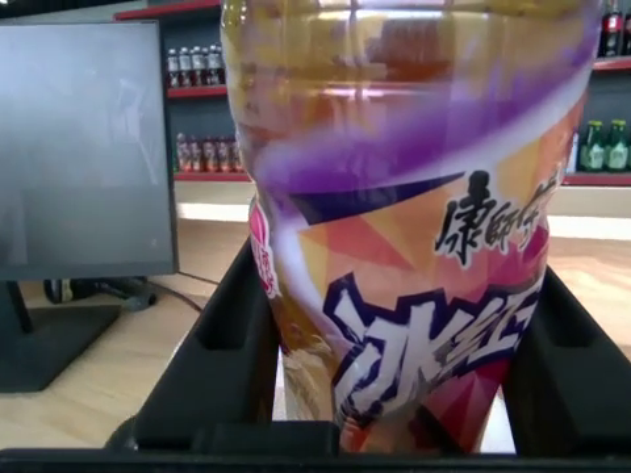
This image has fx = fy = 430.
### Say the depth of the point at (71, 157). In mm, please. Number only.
503

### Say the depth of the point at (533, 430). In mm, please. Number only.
77

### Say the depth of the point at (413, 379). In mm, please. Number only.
79

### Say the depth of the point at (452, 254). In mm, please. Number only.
67

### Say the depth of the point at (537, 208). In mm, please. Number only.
68

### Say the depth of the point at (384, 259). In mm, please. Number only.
68

